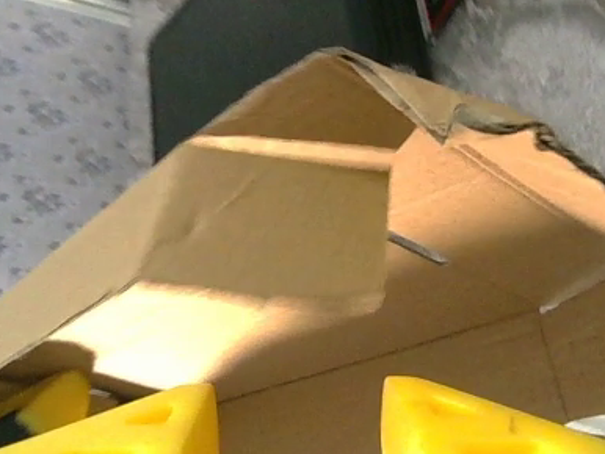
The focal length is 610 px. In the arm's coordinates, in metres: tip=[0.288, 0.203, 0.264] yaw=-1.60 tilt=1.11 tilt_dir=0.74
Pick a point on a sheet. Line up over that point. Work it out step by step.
Sheet: at (292, 226)
Where the gripper would land: right of the image
Offset right in the image ≈ -0.018 m
Offset up in the image ≈ 0.032 m
Image right, in the arm's axes = (cos(yaw), sin(yaw)) = (cos(-1.60), sin(-1.60)) = (-0.029, -1.000)
Image up, in the arm's axes = (-sin(yaw), cos(yaw)) = (1.000, -0.029)
Move = offset right × image right + offset up × image up = -0.018 × (-0.029, -1.000) + 0.032 × (1.000, -0.029) = (0.033, 0.017) m
New position = tip + move = (0.288, 0.203) + (0.033, 0.017) = (0.321, 0.220) m
Length of the move = √(0.033² + 0.017²) = 0.037 m
Lined up already (within 0.02 m)? 0.037 ≥ 0.02, so no
